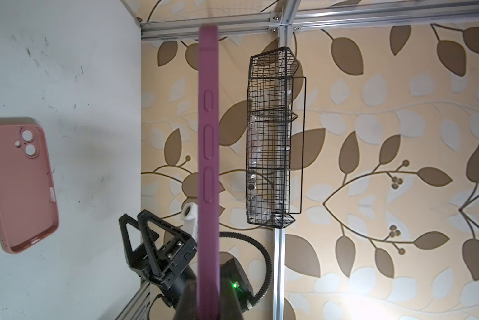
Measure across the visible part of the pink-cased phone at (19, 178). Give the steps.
Physical span ≈ 15.3 cm
Edge pixels: (6, 124), (36, 242)
Span in pixels = √((36 − 6)² + (242 − 124)²) = 122 px
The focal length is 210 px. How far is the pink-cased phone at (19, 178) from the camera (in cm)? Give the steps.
Distance from the camera = focal length × physical span / span in pixels = 210 × 15.3 / 122 = 26.3 cm
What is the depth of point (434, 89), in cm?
55.1
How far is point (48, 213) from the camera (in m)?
0.312
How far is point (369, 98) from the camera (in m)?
0.570
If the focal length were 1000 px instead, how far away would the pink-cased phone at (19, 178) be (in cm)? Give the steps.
Distance from the camera = focal length × physical span / span in pixels = 1000 × 15.3 / 122 = 125.4 cm
